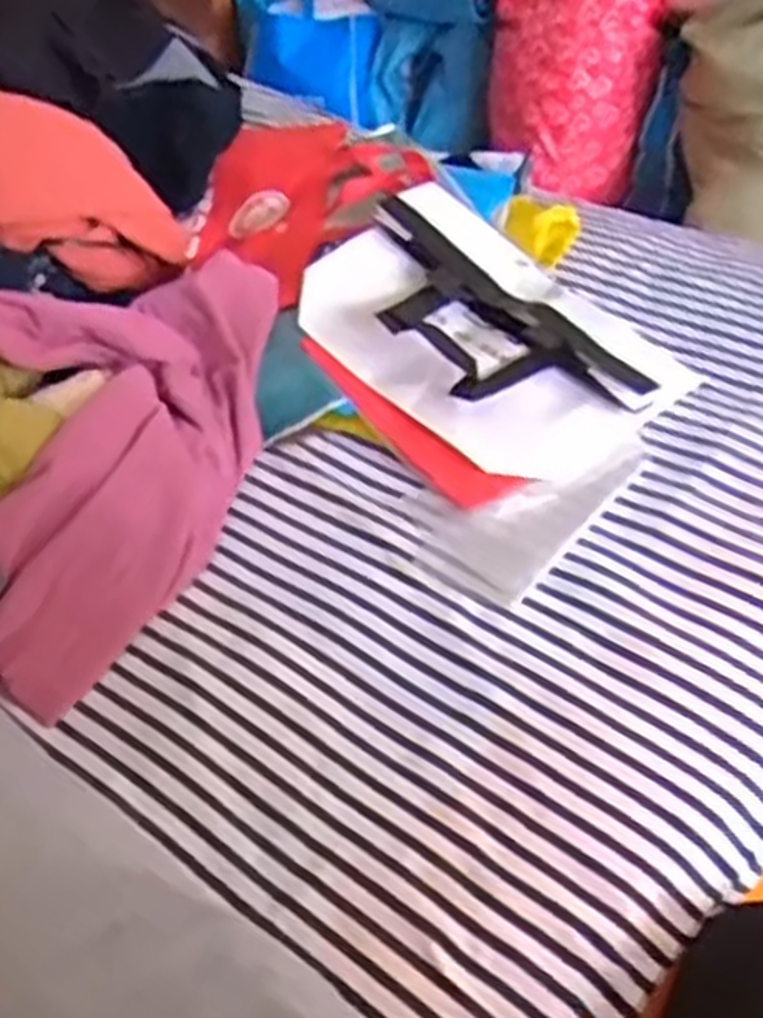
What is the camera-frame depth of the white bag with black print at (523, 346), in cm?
104.6
